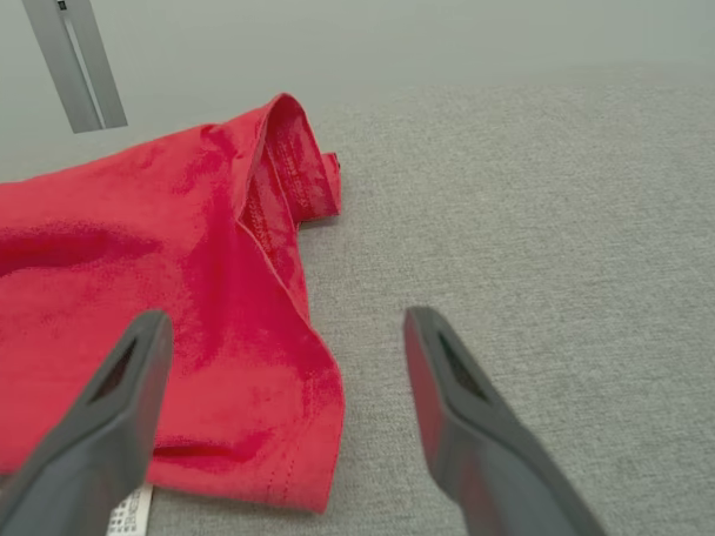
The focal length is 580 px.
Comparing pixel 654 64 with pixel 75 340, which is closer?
pixel 75 340

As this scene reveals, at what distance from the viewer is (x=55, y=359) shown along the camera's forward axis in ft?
0.679

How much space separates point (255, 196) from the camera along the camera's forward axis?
0.799 ft

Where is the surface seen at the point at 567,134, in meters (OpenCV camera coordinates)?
(0.121, -0.078, 0.362)

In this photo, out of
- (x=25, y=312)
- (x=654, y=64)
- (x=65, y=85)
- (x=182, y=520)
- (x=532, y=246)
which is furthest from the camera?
(x=65, y=85)

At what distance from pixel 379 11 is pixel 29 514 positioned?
0.743m

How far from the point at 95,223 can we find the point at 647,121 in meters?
0.320

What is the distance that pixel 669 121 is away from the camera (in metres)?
0.375

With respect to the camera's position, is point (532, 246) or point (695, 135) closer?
point (532, 246)

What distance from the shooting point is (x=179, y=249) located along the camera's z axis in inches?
8.96

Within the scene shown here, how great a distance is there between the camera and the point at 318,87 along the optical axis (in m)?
0.759

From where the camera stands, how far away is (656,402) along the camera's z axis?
0.207m

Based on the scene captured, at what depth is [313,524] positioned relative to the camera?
0.174m

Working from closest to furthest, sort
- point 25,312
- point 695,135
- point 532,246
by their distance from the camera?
point 25,312
point 532,246
point 695,135

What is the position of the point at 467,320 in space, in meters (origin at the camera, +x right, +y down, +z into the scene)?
(0.042, 0.021, 0.236)

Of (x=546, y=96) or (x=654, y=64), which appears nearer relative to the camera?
(x=546, y=96)

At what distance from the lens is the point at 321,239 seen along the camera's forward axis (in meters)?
0.281

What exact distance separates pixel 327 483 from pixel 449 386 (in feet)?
0.306

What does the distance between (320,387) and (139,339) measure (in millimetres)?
110

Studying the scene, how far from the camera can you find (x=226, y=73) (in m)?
0.731

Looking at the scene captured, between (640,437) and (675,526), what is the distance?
29 mm

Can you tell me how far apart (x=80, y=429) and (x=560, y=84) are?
430 millimetres

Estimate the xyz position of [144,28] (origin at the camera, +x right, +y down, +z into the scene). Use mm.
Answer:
(-258, -292, 681)
